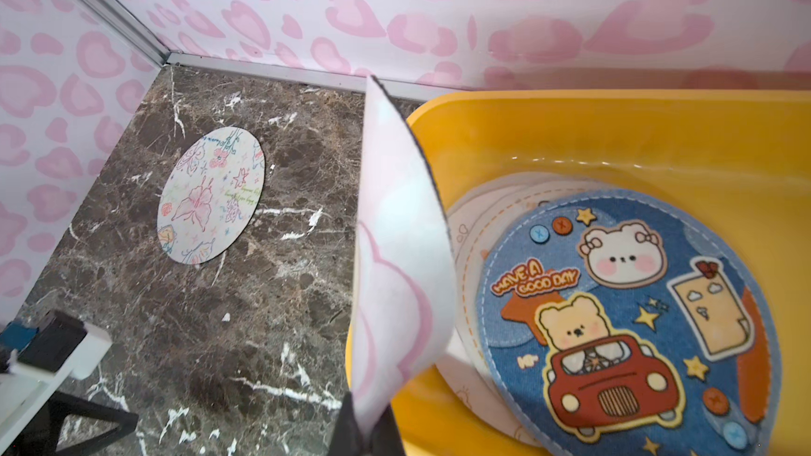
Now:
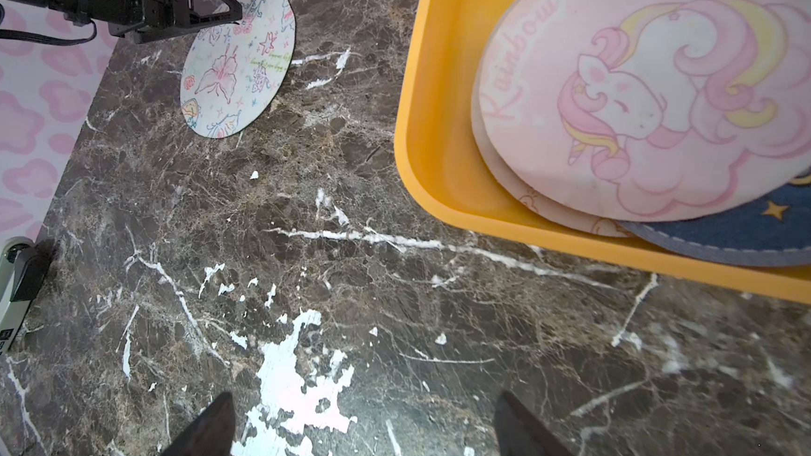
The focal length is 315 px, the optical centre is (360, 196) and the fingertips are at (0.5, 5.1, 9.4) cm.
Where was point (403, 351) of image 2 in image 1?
out of view
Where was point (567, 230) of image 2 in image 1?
[493, 431]
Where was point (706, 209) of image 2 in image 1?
[600, 436]
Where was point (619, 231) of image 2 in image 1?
[535, 442]
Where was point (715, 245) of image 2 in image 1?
out of view
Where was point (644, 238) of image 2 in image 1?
[553, 454]
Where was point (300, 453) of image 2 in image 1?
out of view
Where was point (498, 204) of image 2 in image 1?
[442, 399]
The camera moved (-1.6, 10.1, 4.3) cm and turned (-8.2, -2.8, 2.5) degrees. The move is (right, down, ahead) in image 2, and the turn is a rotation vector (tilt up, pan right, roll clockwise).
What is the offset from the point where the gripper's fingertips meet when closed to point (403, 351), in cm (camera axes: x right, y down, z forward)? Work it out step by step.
In image 1: out of view, so can't triangulate
Depth by eye ≈ 23.8 cm
Right of the camera ≈ 3.2 cm
Down from the camera ≈ 10.9 cm
Offset = (right, down, depth) - fingertips = (3.2, 10.9, 23.8) - (0.5, 5.1, 9.4) = (2.7, 5.8, 14.4) cm
Between the fingers? no
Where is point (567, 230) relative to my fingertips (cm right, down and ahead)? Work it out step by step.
In image 1: (493, 431)
Lens distortion: small, but non-square pixels can throw off triangulation
Depth by eye ≈ 20.4 cm
Right of the camera ≈ 13.4 cm
Down from the camera ≈ 2.0 cm
Offset = (right, down, depth) - fingertips = (13.4, 2.0, 20.4) - (0.5, 5.1, 9.4) = (12.9, -3.1, 11.0) cm
Between the fingers? no
